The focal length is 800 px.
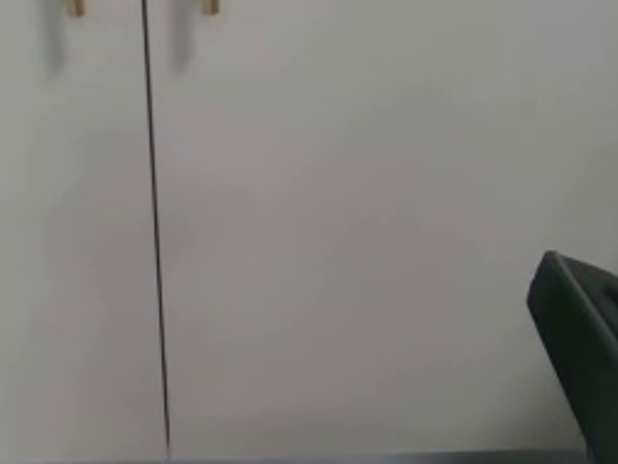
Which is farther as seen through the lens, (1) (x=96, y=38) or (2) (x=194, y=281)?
(2) (x=194, y=281)

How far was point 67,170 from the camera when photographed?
21.82 inches

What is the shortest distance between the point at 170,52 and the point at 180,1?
0.108 feet

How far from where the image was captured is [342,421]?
29.32 inches

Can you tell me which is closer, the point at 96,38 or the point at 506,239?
the point at 96,38

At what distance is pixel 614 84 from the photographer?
0.583 metres

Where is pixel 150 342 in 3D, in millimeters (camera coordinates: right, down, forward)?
(-134, 92, 656)

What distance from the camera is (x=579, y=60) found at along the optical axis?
0.567 m

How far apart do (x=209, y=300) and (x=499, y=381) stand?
0.277 meters

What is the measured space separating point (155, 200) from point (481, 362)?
32.6 centimetres

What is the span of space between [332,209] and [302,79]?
0.349 ft

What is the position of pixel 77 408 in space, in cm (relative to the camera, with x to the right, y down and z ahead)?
(-20.9, 15.8, 69.0)

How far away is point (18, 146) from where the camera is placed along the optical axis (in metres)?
0.537

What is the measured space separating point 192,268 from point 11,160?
160mm

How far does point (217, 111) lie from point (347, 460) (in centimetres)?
45.5

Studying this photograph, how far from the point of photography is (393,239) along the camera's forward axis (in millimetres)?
631

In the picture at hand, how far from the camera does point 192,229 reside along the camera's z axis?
23.59 inches

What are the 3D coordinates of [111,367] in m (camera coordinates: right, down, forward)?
(-0.171, 0.115, 0.667)

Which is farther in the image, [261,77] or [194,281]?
[194,281]

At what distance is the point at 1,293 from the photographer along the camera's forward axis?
0.605 m

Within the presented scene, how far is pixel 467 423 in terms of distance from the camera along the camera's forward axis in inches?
30.23
